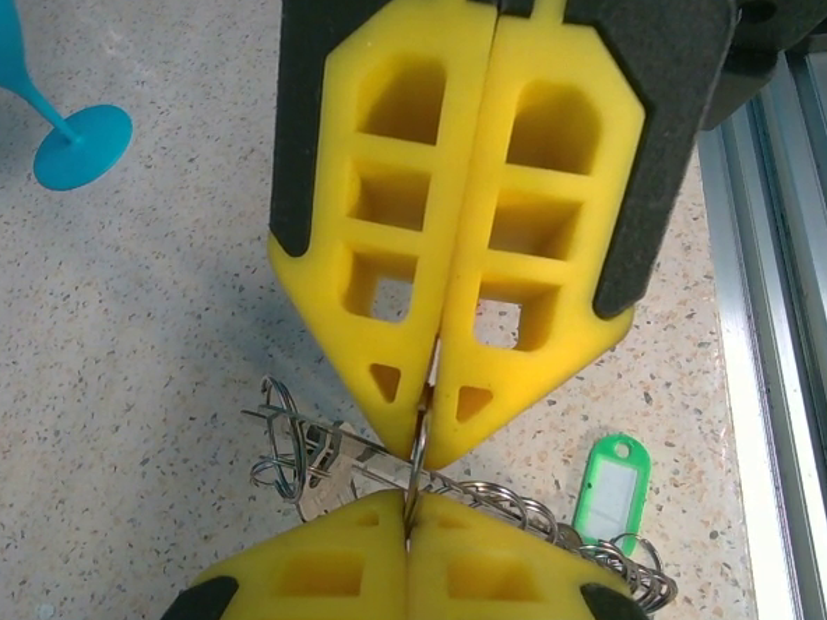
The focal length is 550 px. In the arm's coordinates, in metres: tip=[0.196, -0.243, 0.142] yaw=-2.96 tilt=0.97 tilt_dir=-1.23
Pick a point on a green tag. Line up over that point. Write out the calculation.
Green tag: pixel (616, 475)
Where the gripper would land: (484, 571)
Gap right in the picture ≈ 0.053 m
Gap up in the picture ≈ 0.033 m
Picture right, in the arm's axes = (cos(yaw), sin(yaw)) = (cos(-2.96), sin(-2.96)) = (-0.984, -0.181)
Picture up, in the arm's axes = (-sin(yaw), cos(yaw)) = (0.181, -0.984)
Move = gap right · picture right + gap up · picture up = 0.053 · (-0.984, -0.181) + 0.033 · (0.181, -0.984) = (-0.046, -0.042) m
Target = tip + move = (0.196, -0.243) + (-0.046, -0.042) = (0.150, -0.285) m
Length of the move = √((-0.046)² + (-0.042)²) = 0.062 m
Lined up to begin with (within 0.02 m)? 0.062 ≥ 0.02, so no
